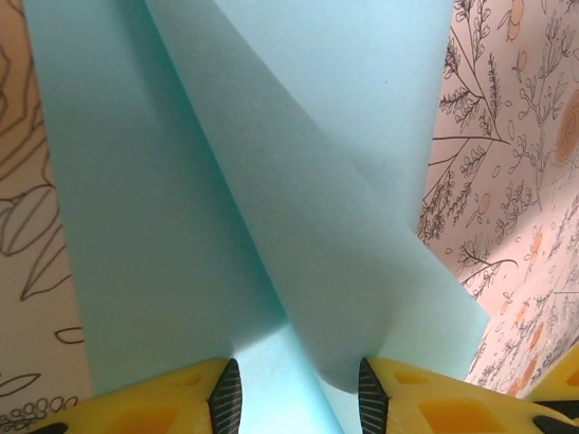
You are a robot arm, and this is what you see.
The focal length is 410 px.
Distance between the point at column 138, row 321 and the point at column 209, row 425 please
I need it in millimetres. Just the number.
22
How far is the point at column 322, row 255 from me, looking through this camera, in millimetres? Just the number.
88
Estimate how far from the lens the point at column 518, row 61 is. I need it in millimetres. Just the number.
152
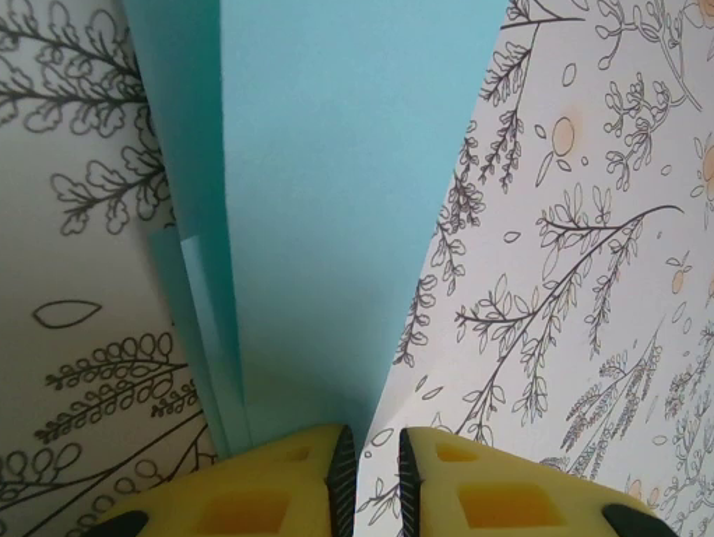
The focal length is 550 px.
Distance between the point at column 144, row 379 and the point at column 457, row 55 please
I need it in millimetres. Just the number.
60
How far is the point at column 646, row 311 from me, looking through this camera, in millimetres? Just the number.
169
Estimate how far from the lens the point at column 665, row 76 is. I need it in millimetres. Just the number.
151
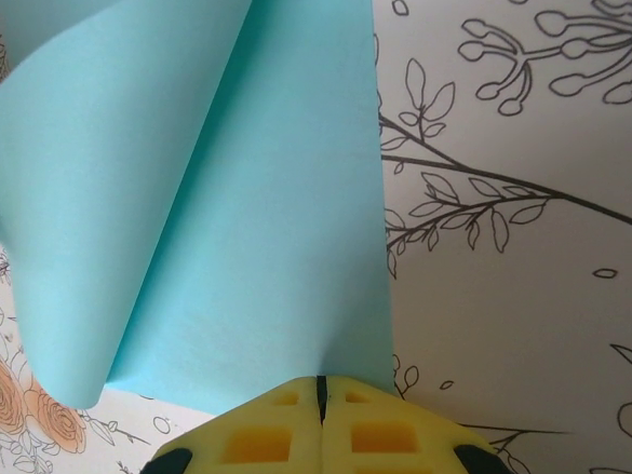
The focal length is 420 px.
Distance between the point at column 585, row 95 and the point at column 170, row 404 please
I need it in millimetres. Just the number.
122
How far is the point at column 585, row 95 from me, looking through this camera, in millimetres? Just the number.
60
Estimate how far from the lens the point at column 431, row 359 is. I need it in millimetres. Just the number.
81
